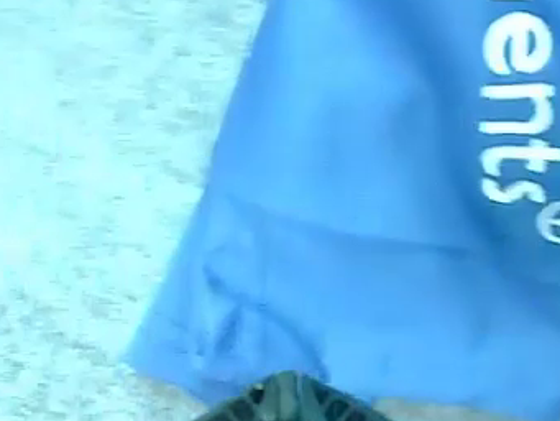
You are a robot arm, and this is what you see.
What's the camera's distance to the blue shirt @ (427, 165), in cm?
17.9 cm

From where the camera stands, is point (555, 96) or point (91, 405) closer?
Point (555, 96)

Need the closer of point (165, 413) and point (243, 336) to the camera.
Point (243, 336)

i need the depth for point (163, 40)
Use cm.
21.4 cm

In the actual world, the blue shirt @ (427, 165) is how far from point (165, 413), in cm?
11.5 cm

